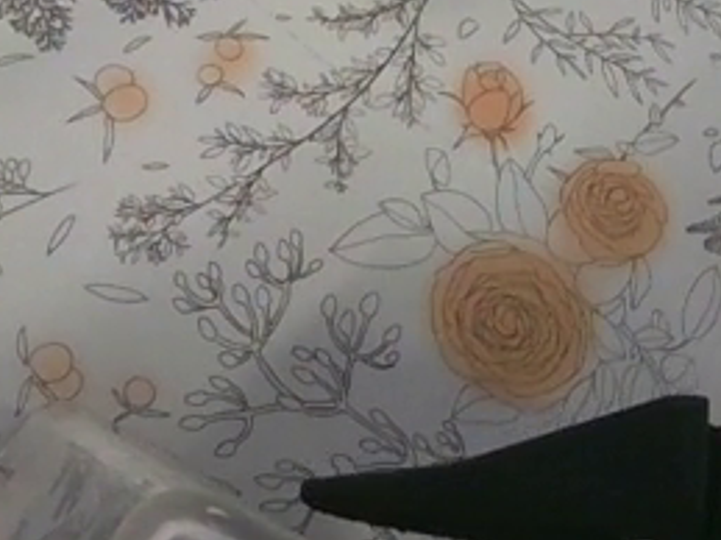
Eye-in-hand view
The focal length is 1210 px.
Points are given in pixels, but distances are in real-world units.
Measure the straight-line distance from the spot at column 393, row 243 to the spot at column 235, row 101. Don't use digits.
Two inches.

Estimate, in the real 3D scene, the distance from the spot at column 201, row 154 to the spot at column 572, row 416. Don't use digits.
Four inches.

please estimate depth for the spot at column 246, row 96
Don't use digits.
Twelve inches.

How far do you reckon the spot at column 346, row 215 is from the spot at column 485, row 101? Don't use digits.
Two inches.

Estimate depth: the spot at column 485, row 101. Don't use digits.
Twelve inches.

